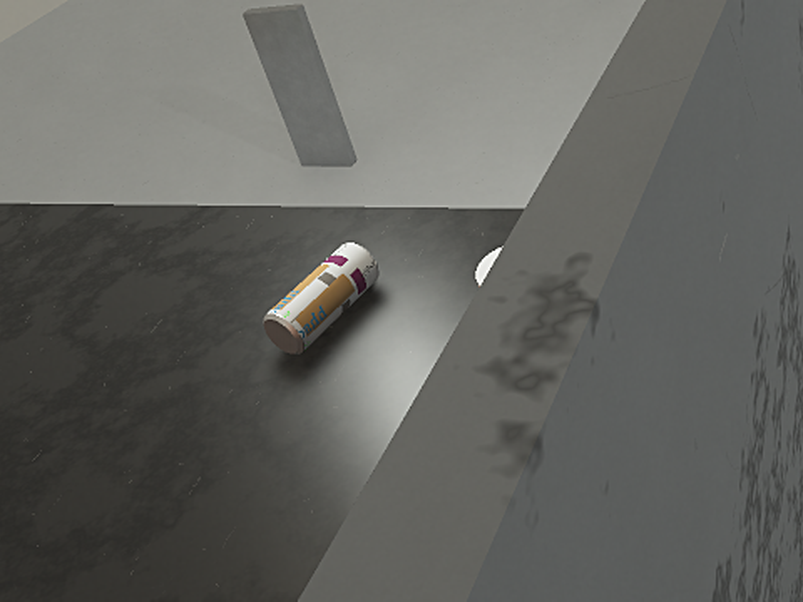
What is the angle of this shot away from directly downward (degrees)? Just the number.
56
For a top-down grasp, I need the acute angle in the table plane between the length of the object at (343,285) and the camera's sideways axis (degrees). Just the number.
52
